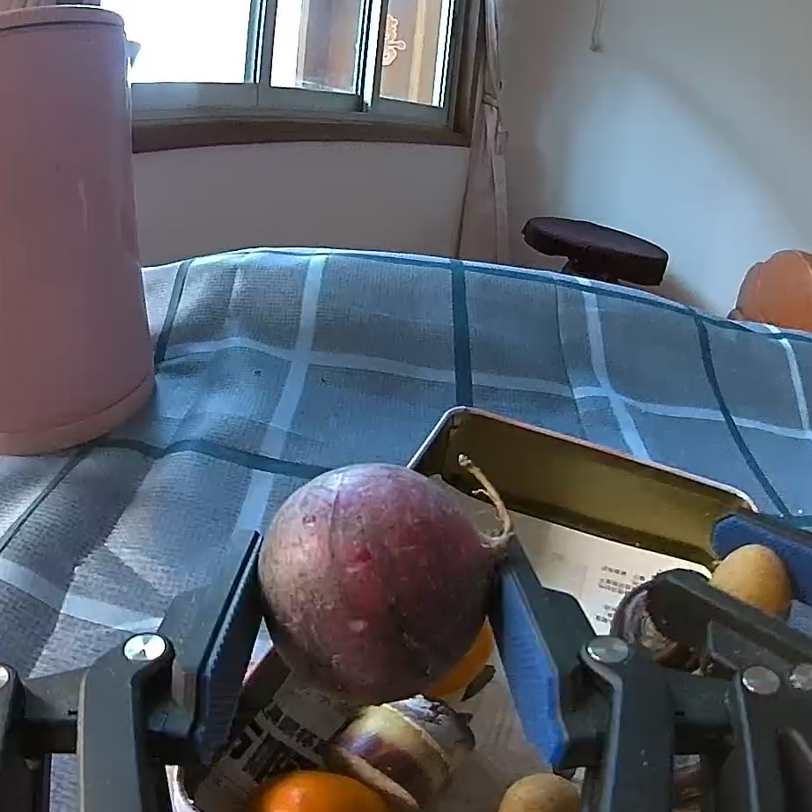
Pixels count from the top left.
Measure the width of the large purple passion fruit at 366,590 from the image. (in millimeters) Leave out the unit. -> 46
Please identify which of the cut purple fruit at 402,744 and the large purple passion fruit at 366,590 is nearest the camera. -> large purple passion fruit
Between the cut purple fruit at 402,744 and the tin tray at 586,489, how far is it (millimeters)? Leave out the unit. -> 158
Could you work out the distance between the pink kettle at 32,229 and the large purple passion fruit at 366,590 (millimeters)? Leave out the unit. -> 235
